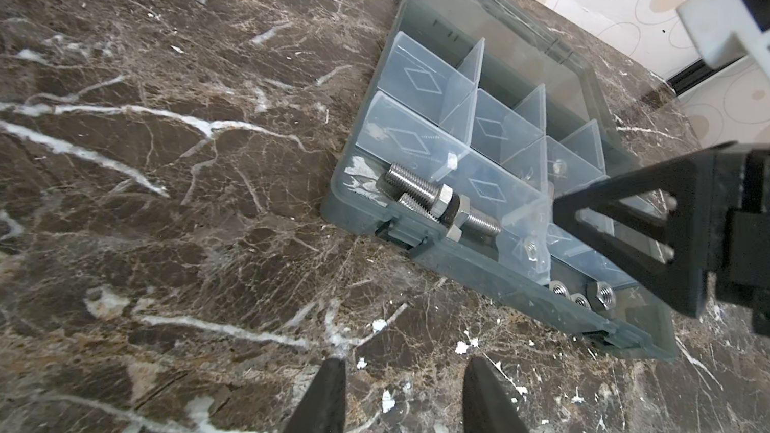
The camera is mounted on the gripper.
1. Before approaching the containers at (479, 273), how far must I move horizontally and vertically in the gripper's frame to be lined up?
Right by 5.2cm; down by 6.3cm
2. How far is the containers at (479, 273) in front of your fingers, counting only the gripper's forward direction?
About 11.6cm
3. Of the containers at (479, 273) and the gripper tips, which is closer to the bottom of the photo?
The gripper tips
